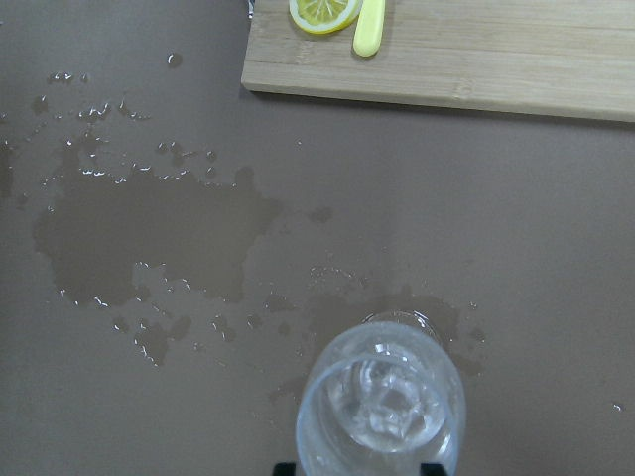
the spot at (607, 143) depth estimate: 13.5 in
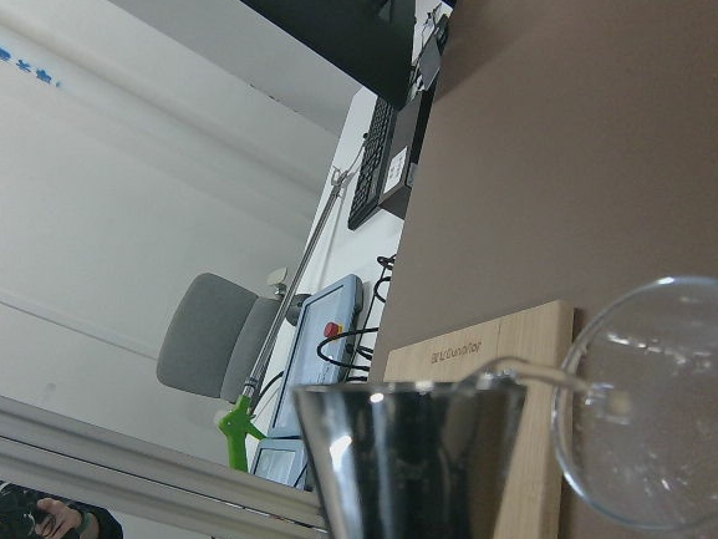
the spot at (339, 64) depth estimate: 33.9 in
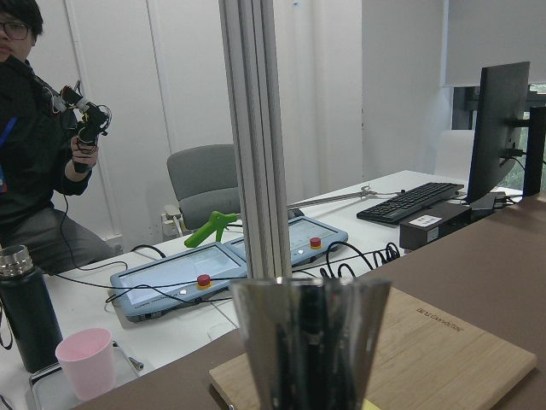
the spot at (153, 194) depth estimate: 96.6 in
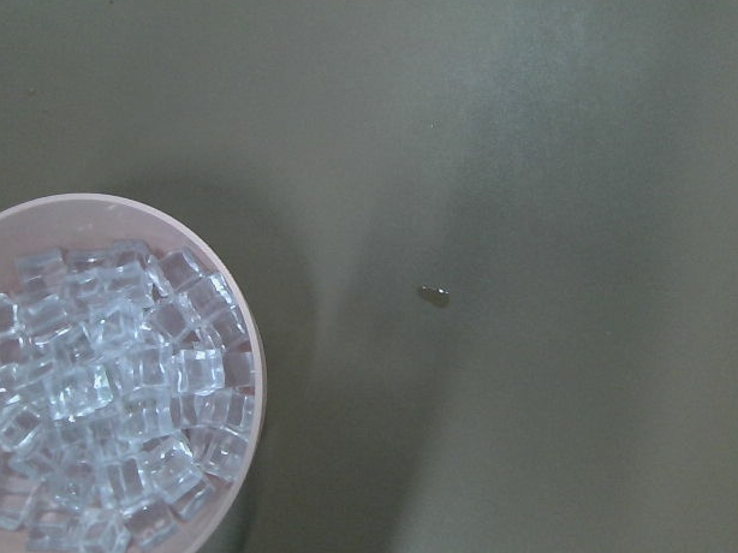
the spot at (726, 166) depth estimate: 13.9 in
